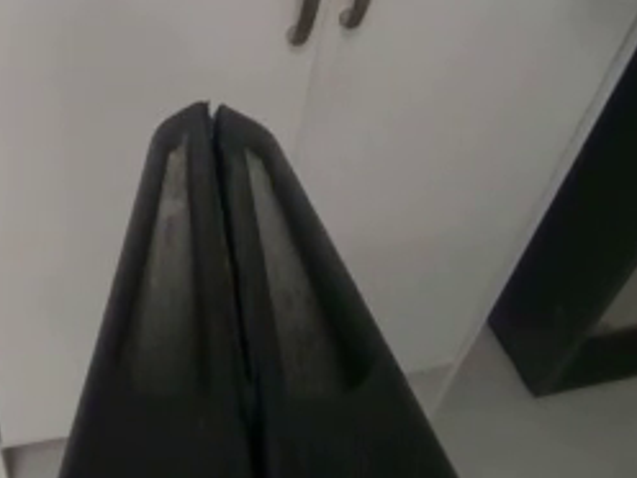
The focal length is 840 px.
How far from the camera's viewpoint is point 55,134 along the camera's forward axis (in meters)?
0.49

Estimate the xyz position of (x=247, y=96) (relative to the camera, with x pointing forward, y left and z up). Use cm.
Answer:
(52.9, 4.5, 9.0)

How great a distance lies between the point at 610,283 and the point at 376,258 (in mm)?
322

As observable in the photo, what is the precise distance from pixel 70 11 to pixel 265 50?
127 millimetres

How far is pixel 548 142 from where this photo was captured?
705 millimetres

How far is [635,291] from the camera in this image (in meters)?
0.97

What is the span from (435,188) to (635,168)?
0.919 ft

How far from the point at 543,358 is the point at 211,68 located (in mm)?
700

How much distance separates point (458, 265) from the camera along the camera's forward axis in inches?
31.57

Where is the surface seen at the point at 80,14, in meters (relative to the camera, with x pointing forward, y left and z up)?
(0.435, 0.127, 0.121)

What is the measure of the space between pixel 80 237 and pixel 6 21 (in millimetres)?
194

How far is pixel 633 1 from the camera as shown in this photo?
0.61m

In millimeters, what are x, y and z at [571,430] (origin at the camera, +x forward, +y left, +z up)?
(1126, -295, -228)

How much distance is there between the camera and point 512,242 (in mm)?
802

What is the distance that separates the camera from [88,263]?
1.974ft

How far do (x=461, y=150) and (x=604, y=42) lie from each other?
0.12m

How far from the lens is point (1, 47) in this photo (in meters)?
0.43

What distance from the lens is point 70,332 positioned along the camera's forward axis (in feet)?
2.16
